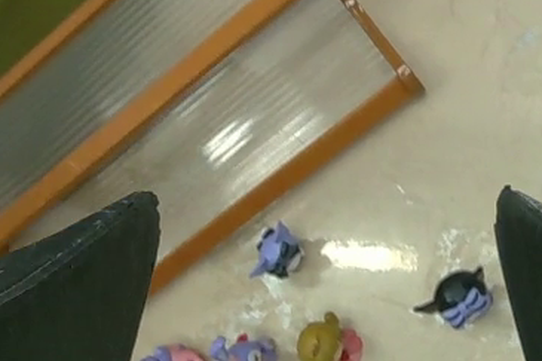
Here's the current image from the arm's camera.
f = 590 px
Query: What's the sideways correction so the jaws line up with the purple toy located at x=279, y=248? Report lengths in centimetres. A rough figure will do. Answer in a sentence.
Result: Centering the tool tip on the purple toy located at x=279, y=248 calls for a sideways translation of 4 centimetres left.
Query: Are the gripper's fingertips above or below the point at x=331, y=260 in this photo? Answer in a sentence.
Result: The gripper's fingertips appear above the point at x=331, y=260 in the photo.
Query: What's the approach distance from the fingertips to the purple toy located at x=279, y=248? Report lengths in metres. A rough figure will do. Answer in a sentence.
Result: Projected onto the approach axis, the distance from the fingertips to the purple toy located at x=279, y=248 comes to 0.15 metres.
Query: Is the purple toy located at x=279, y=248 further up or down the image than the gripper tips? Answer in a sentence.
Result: In the image, the purple toy located at x=279, y=248 appears further down.
